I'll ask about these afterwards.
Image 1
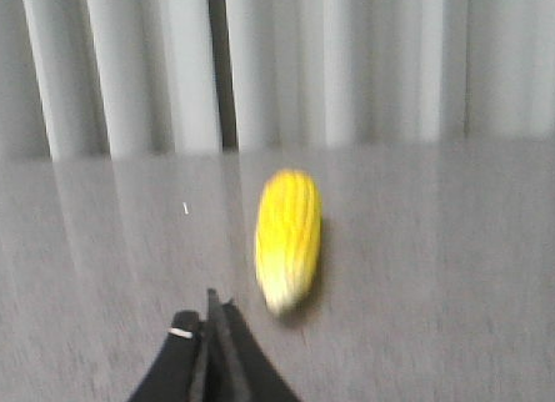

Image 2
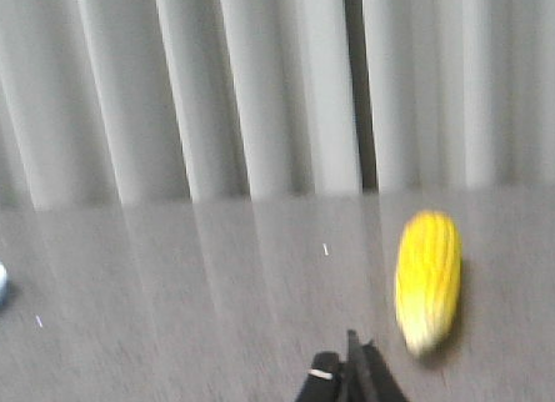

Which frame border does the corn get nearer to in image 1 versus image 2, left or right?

left

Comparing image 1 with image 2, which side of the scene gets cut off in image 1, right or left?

left

